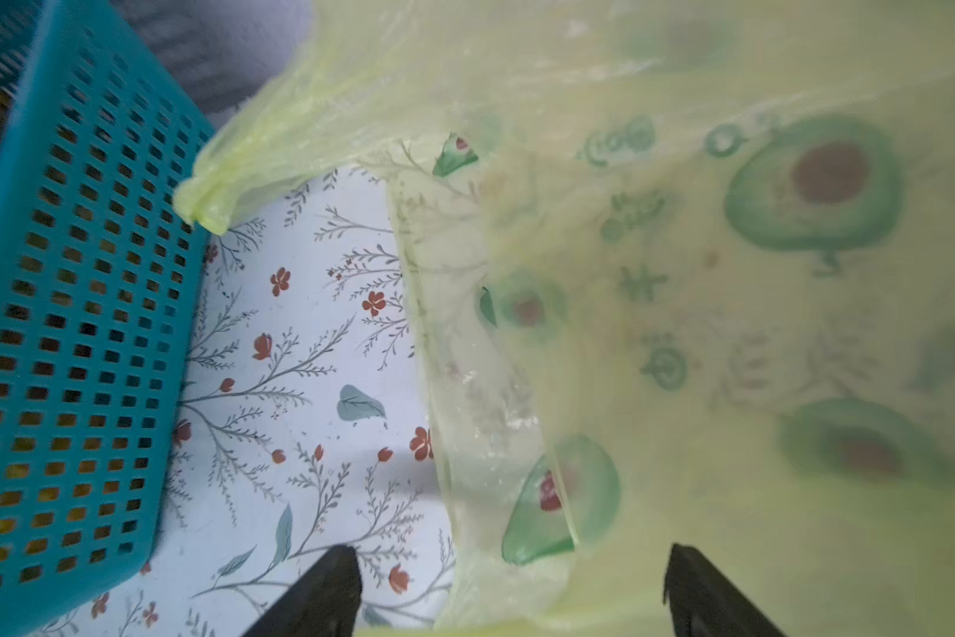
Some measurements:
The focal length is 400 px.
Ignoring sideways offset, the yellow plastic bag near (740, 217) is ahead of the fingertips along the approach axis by 12.3cm.
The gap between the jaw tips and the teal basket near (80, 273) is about 25.0cm.
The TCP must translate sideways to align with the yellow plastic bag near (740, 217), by 10.1cm right.
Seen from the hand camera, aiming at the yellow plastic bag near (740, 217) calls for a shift up.
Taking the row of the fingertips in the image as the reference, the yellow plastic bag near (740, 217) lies above it.
